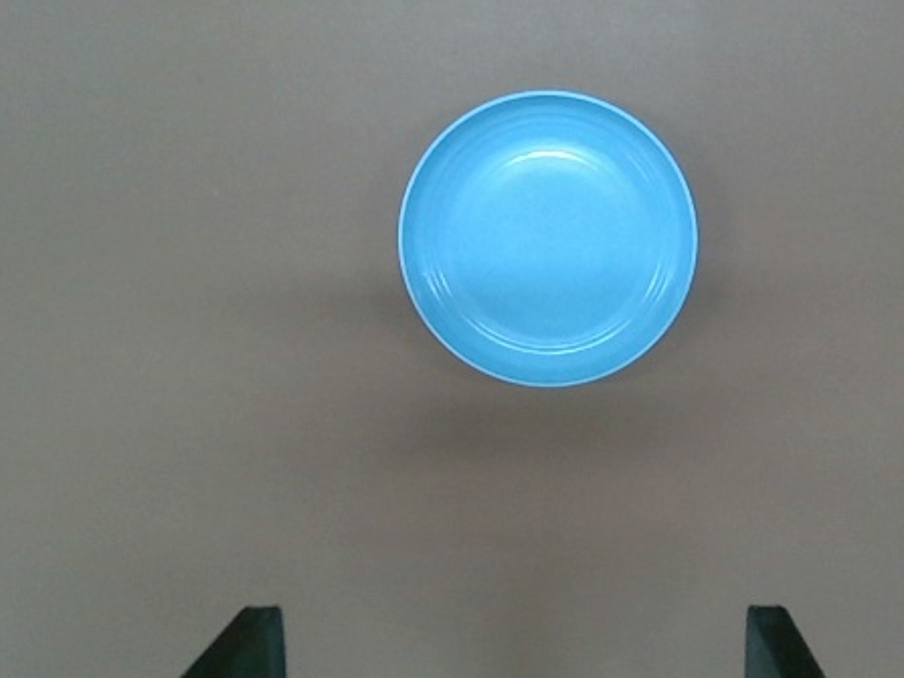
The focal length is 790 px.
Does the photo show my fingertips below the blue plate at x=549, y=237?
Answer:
Yes.
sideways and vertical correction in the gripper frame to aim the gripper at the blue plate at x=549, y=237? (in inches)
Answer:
You'd move 0.1 inches left and 3.5 inches up.
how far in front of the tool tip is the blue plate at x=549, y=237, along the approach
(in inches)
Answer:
I'd say 15.1 inches.
